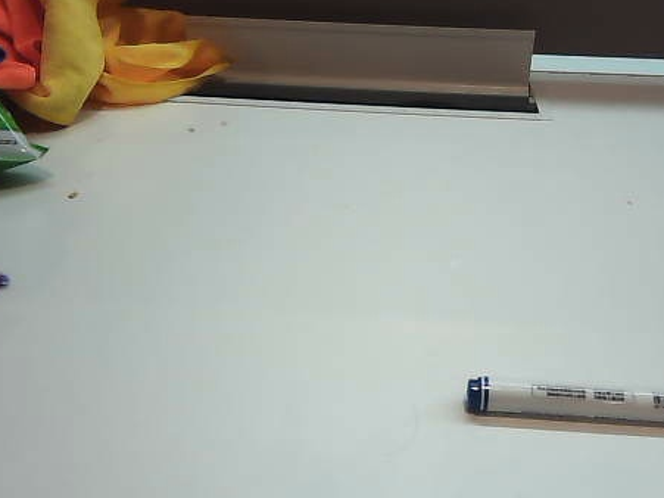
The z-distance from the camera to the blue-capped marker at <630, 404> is 0.28 m.
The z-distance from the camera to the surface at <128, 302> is 0.38 m.
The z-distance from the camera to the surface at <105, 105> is 0.66 m.
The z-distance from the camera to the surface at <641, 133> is 0.59 m.
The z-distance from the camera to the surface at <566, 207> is 0.47 m.
